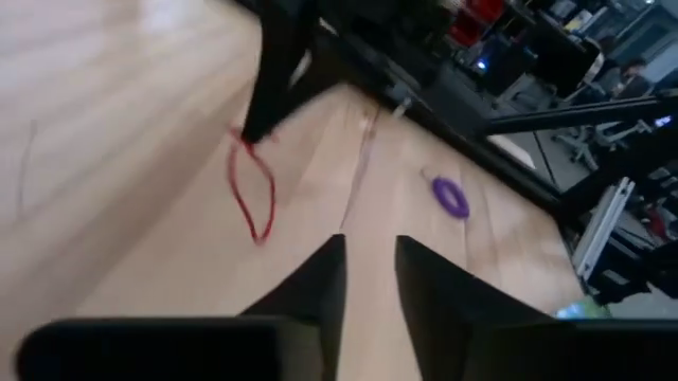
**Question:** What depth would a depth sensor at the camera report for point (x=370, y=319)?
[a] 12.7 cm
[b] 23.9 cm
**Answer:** [b]

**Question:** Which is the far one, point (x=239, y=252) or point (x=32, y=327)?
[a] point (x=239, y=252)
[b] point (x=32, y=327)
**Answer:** [a]

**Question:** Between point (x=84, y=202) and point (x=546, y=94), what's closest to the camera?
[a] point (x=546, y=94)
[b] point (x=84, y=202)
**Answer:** [b]

